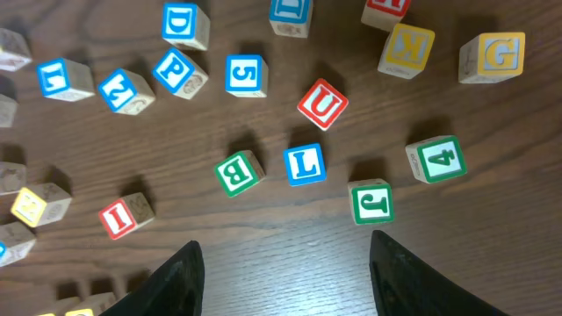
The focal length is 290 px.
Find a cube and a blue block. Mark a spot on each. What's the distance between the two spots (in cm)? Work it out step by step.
Cube: at (435, 153), depth ≈ 21.4 cm
Blue block: at (303, 157), depth ≈ 22.9 cm
Gap across the image ≈ 9.9 cm
Depth gap = 22.9 - 21.4 = 1.5 cm
Total distance = sqrt(gap across the image^2 + depth gap^2) = sqrt(9.9^2 + 1.5^2) = 10.0 cm
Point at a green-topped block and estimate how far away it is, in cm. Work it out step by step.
Location: (370, 191)
Edges: (368, 180), (374, 223)
Apparent span = sqrt((374 - 368)^2 + (223 - 180)^2) = 43 px
True span ≈ 3.4 cm
Depth = focal length * true span / apparent span = 290 * 3.4 / 43 = 22.9 cm
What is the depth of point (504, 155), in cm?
23.5
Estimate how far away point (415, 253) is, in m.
0.249
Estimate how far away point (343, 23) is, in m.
0.250
